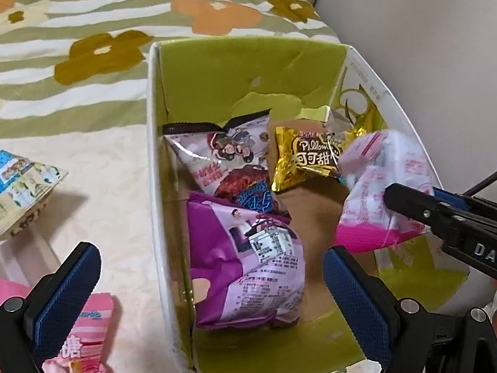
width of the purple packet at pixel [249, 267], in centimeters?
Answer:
8.6 centimeters
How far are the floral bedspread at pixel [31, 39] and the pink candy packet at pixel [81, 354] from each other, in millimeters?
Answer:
902 millimeters
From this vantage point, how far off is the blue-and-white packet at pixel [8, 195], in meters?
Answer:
0.207 meters
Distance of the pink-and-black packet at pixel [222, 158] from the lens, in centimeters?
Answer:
25.0 centimeters
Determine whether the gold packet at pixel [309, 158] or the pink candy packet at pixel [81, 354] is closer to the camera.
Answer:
the pink candy packet
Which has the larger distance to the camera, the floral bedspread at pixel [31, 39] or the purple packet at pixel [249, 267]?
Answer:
the floral bedspread
